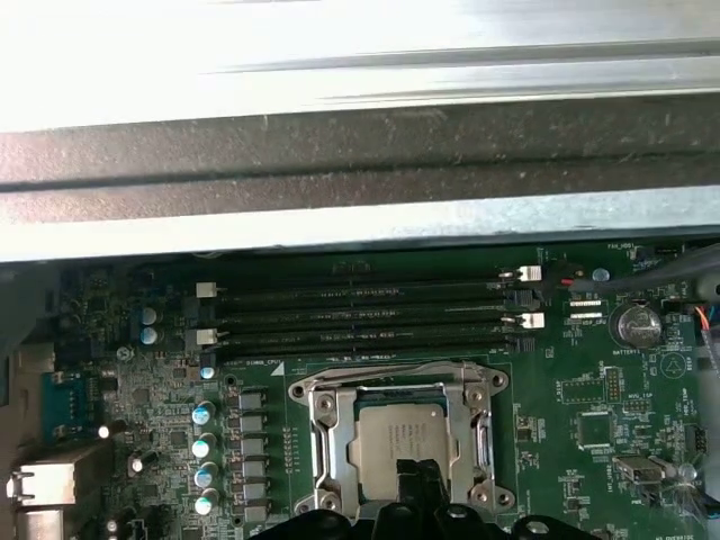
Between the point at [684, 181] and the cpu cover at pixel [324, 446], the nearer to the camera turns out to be the point at [684, 181].
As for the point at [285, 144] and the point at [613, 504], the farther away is the point at [613, 504].
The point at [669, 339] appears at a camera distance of 21.1 centimetres.
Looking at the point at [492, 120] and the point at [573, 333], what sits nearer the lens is the point at [492, 120].
